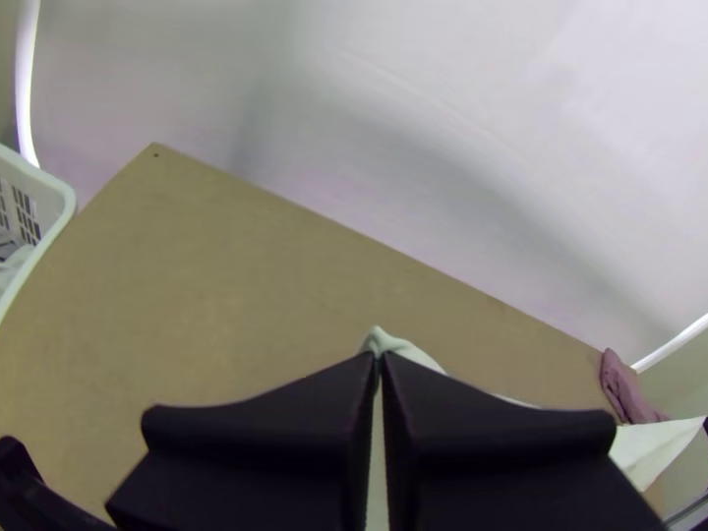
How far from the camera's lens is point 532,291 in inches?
24.83

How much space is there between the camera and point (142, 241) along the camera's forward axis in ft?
1.033

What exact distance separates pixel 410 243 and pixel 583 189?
316 millimetres

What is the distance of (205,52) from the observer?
0.362 m

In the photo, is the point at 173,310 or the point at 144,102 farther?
the point at 144,102

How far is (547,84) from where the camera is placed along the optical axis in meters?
0.351

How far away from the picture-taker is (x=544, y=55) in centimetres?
32.3

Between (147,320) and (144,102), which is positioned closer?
(147,320)

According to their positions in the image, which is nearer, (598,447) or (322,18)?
(598,447)

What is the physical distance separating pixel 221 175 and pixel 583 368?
2.400 ft

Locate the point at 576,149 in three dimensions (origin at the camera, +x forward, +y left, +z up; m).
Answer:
(0.409, -0.331, 0.177)

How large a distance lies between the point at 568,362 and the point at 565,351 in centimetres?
2.4

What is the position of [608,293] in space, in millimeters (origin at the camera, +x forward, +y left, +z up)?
(614, -577, -62)

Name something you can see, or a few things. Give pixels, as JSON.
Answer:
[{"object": "white basket", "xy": [55, 188]}]

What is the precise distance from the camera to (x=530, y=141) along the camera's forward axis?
417mm

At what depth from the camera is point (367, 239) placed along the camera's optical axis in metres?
0.480

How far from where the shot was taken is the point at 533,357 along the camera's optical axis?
492mm

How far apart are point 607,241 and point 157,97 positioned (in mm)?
819
